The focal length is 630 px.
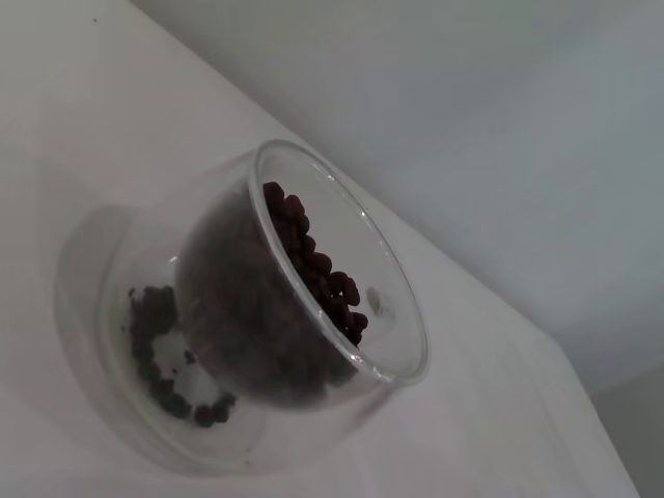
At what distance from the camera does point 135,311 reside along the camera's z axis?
21.9 centimetres

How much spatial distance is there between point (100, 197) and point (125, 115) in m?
0.063

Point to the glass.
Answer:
[342, 270]

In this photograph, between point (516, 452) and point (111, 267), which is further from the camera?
point (516, 452)

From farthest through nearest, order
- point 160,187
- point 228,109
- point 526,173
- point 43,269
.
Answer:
1. point 526,173
2. point 228,109
3. point 160,187
4. point 43,269

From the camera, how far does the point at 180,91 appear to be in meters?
0.353

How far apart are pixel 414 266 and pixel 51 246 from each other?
0.366 metres

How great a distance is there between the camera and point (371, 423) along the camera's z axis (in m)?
0.323

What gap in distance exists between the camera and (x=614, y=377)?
1015mm

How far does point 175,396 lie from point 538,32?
39.1 cm

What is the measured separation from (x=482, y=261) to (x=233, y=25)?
40.2 cm

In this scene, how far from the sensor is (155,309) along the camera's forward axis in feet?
0.740

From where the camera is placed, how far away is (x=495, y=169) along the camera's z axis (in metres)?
0.576

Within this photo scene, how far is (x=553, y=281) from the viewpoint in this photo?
2.490ft

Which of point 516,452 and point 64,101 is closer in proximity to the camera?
point 64,101

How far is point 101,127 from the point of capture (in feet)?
0.890

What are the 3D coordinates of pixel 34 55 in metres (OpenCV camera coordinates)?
(-0.118, -0.080, 0.261)

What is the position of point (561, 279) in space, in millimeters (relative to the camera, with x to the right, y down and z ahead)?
(283, 33, 761)
